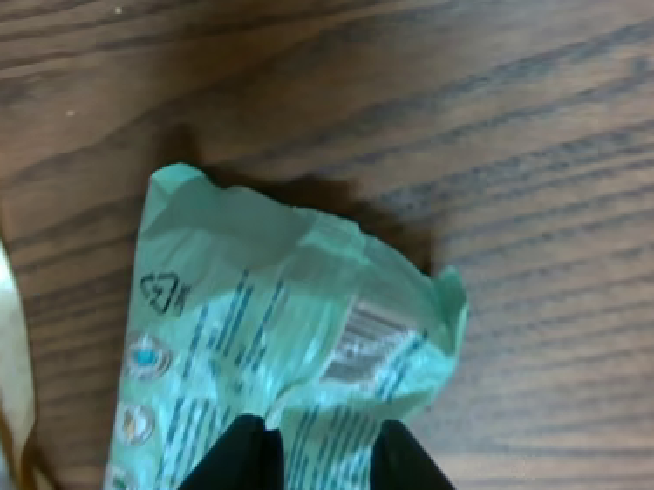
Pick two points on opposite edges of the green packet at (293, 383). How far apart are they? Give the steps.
Actual span ≈ 7.3 cm
Opposite edges: (124, 357), (428, 404)
Span in pixels = √((428 - 124)² + (404 - 357)²) = 308 px
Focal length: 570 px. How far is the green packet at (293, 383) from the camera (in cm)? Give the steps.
Distance = focal length · actual span / span in pixels = 570 · 7.3 / 308 = 13.5 cm
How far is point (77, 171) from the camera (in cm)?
14.0
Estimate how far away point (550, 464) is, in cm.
16.6
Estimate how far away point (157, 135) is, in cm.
13.5
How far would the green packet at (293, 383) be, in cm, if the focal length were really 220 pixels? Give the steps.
Distance = focal length · actual span / span in pixels = 220 · 7.3 / 308 = 5.2 cm
